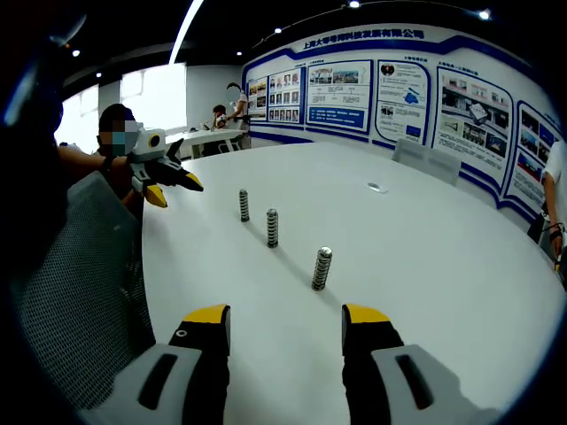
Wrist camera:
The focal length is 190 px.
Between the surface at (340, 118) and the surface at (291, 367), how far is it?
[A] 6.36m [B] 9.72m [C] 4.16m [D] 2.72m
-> [D] 2.72m
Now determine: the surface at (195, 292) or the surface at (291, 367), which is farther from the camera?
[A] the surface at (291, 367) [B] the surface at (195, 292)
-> [B] the surface at (195, 292)
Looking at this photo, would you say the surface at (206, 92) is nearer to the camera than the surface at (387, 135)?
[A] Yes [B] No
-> [B] No
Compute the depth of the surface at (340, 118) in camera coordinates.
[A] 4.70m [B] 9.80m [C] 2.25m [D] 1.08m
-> [C] 2.25m
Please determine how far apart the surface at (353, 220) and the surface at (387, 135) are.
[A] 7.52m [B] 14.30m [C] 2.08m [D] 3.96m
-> [C] 2.08m
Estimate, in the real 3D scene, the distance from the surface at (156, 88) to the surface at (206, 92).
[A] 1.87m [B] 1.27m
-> [B] 1.27m
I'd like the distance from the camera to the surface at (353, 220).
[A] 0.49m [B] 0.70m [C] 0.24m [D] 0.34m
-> [D] 0.34m
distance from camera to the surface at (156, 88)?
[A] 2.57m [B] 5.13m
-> [A] 2.57m
